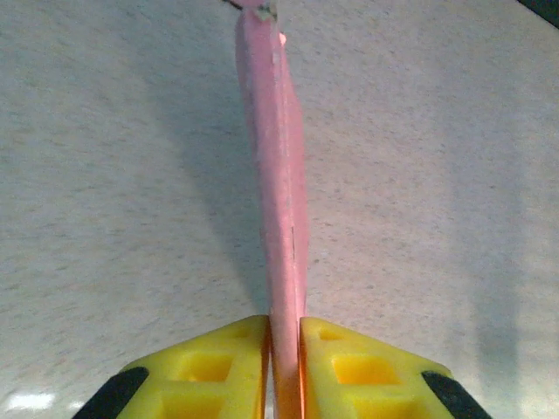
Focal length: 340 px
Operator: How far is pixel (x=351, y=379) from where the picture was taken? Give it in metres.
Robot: 0.071 m
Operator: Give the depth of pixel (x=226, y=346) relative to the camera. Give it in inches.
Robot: 2.8 in
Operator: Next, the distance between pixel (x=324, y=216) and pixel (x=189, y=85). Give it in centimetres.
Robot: 18.8 cm
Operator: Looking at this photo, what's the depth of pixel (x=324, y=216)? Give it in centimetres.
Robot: 36.7 cm
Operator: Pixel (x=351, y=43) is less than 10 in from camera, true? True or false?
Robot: false
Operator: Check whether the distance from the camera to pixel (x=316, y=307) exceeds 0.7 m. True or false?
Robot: false
